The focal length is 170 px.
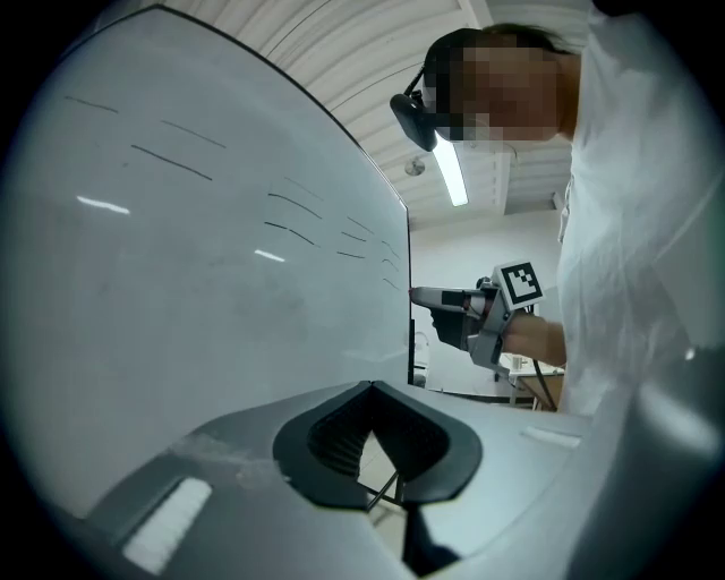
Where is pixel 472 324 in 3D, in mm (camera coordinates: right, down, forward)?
(162, 51, 226)

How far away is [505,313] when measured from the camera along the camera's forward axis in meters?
0.19

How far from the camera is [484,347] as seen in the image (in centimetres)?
19.9

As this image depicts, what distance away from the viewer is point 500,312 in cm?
18.9

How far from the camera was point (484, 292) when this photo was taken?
0.703 feet

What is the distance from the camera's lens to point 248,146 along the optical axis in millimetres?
174

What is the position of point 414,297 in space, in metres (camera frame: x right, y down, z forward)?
(0.076, 0.011, 0.252)

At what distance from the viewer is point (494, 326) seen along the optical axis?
0.625ft

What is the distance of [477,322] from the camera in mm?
219

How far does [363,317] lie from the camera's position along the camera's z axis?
39.6 centimetres

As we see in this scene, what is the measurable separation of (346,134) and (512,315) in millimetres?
581

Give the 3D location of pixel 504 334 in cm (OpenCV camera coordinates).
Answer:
(19.3, 6.2, 19.2)

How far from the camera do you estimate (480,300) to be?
21.3 cm
